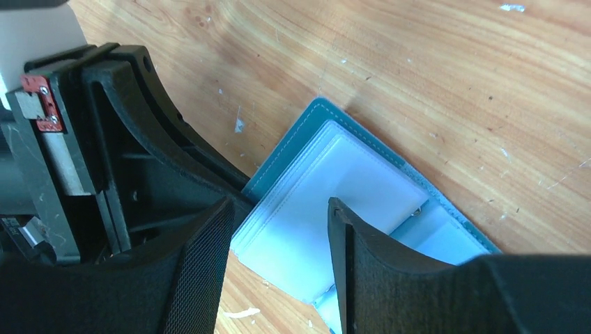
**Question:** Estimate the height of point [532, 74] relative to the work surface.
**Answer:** 0.0 cm

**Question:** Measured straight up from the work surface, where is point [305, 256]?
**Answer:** 3.0 cm

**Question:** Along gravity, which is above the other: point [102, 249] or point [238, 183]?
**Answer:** point [102, 249]

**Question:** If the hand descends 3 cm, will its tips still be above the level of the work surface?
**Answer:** yes

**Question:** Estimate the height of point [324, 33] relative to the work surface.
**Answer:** 0.0 cm

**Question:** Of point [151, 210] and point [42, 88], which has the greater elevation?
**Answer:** point [42, 88]

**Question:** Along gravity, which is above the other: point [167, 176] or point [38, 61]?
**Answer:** point [38, 61]

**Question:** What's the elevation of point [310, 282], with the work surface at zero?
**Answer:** 2.5 cm

